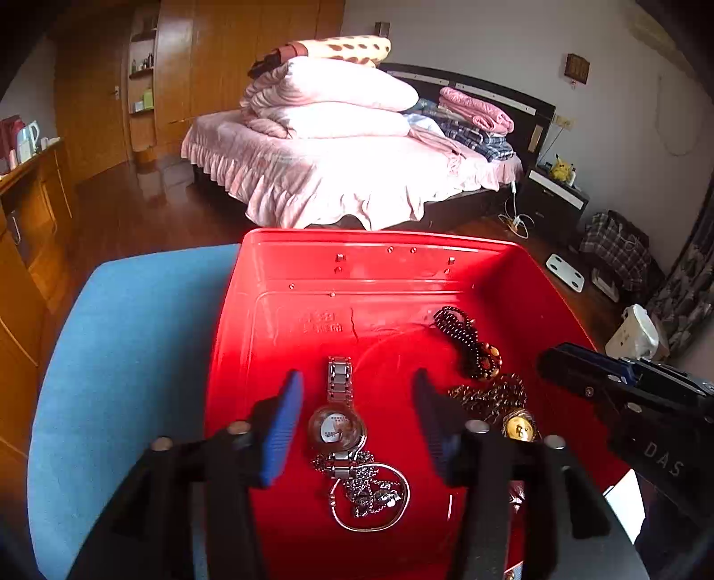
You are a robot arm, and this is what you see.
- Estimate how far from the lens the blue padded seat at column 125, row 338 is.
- About 17.5 centimetres.
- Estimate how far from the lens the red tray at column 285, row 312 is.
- About 22.3 centimetres.
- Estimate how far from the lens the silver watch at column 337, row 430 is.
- About 14.7 centimetres.
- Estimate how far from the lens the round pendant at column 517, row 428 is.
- About 15.8 centimetres.
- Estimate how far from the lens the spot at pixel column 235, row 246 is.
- About 27.7 centimetres.
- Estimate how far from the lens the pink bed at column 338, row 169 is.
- About 73.4 centimetres.
